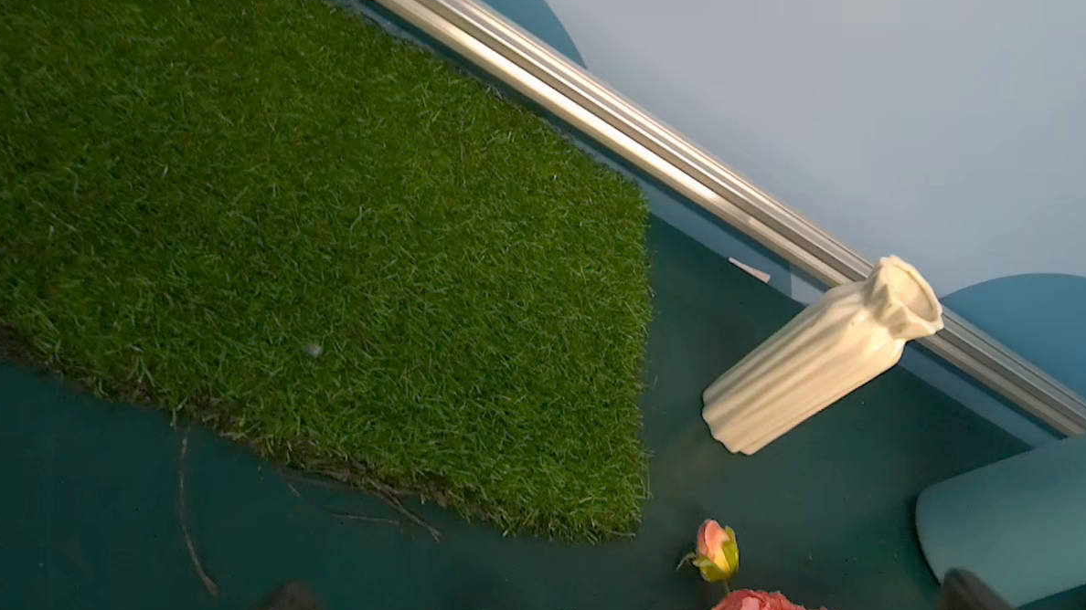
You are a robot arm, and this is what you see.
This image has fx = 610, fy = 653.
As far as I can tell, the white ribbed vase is 363 millimetres from the camera.
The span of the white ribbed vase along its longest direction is 173 millimetres.
